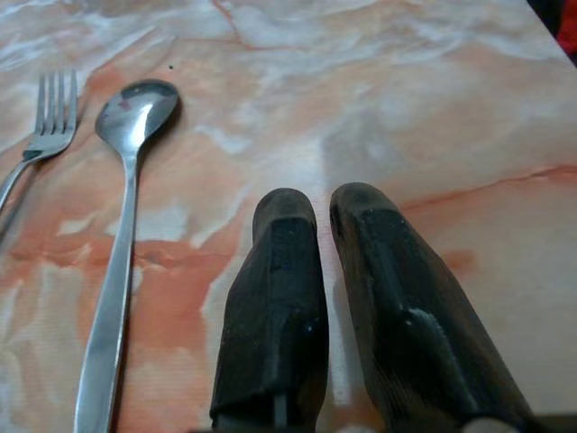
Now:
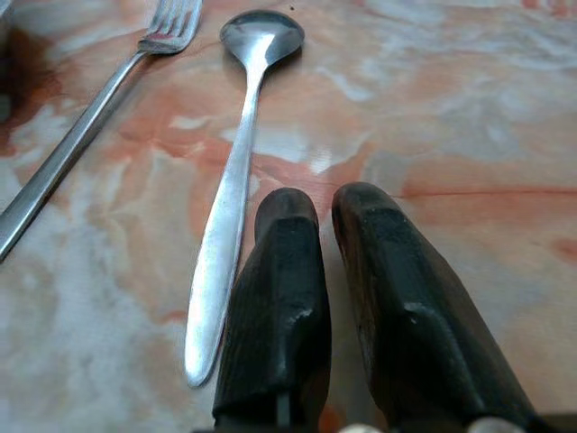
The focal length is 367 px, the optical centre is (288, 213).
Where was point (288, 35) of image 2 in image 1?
[163, 102]
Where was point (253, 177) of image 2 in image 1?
[136, 268]
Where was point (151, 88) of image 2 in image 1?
[40, 197]
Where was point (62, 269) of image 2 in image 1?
out of view
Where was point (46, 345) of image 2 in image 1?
out of view
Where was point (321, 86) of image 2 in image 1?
[200, 146]
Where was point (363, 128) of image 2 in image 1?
[242, 183]
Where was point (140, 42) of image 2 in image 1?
[25, 151]
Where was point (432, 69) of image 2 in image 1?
[310, 93]
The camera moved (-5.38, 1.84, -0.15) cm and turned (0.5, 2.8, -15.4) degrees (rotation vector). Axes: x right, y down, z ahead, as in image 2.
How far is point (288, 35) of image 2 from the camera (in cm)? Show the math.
Match in image 1: (163, 102)
Lens distortion: small
Corrected for the turn = (163, 102) rotated by (-0.5, -2.8, 15.4) degrees = (178, 72)
Shift in x = 178 - 288 = -110 px
Pixels from centre = 178 - 288 = -110 px
Depth = (focal length · move right - pixels from centre · move ahead) / shift = (367 · (-5.38) - (-110) · (-0.15)) / (-110) = (-1974.46 - 16.5) / (-110) = -1990.96 / (-110) = 18.1 cm
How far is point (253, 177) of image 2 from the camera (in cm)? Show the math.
Match in image 1: (136, 268)
Lens distortion: small
Corrected for the turn = (136, 268) rotated by (-0.5, -2.8, 15.4) degrees = (105, 227)
Shift in x = 105 - 253 = -148 px
Pixels from centre = 105 - 288 = -183 px
Depth = (focal length · move right - pixels from centre · move ahead) / shift = (367 · (-5.38) - (-183) · (-0.15)) / (-148) = (-1974.46 - 27.45) / (-148) = -2001.91 / (-148) = 13.5 cm
